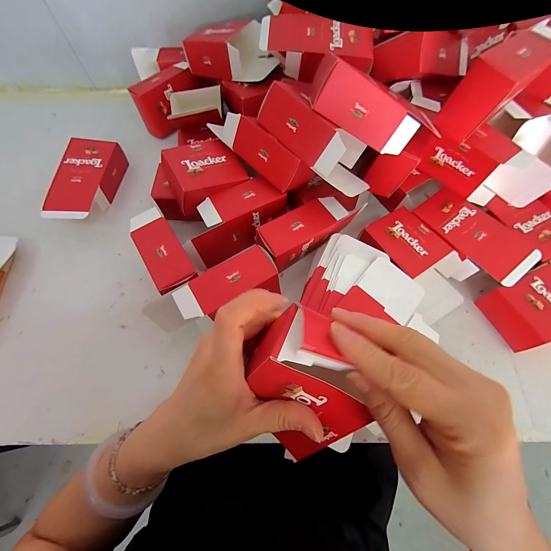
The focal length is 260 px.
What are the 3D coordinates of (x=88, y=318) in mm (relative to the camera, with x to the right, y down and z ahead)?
(-283, 65, 387)

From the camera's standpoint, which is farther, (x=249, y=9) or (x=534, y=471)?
(x=534, y=471)

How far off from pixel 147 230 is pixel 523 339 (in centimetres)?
51.8

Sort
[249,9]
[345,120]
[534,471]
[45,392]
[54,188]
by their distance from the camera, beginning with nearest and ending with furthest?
[345,120] → [45,392] → [54,188] → [249,9] → [534,471]

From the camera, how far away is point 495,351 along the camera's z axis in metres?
0.355

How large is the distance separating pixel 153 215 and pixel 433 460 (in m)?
0.383

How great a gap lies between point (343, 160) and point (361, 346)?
0.312 meters

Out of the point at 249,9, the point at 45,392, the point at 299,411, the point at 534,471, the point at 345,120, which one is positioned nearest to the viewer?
the point at 299,411

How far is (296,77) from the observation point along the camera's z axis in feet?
1.311

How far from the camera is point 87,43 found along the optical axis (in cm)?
52.9

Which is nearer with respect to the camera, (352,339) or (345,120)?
(352,339)

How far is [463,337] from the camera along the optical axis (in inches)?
14.42

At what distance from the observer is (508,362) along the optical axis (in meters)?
0.349

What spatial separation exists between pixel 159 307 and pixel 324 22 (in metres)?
0.467

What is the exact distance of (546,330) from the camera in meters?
0.316

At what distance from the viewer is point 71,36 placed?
50.5 cm

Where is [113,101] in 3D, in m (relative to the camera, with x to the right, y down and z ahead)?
(-0.395, -0.425, 0.623)

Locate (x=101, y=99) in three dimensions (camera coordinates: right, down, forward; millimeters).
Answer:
(-412, -417, 606)

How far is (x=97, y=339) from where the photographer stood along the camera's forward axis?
0.380 m

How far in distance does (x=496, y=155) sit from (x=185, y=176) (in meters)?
0.412

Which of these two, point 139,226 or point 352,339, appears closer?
point 352,339

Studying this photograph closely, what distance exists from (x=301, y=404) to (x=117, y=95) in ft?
2.623

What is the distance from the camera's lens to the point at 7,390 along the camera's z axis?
1.132ft
